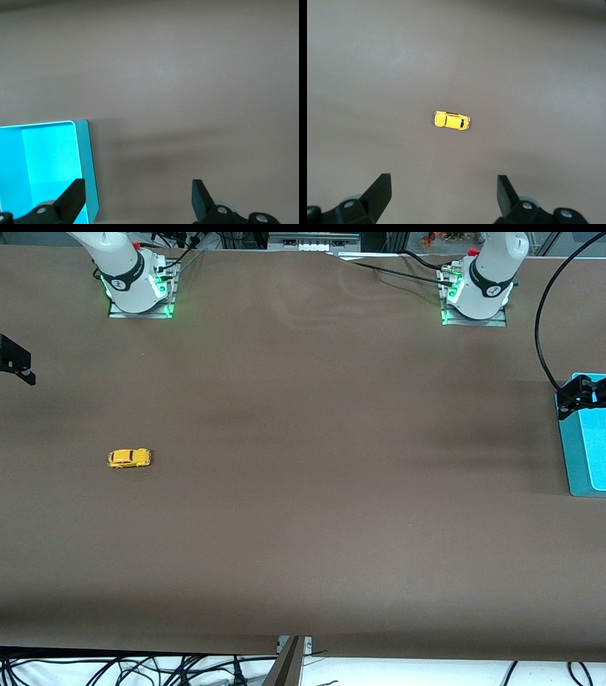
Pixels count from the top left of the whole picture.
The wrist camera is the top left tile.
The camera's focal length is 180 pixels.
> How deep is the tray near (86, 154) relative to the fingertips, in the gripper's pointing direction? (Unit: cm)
35.4cm
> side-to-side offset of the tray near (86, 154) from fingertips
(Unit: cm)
17.7cm to the left
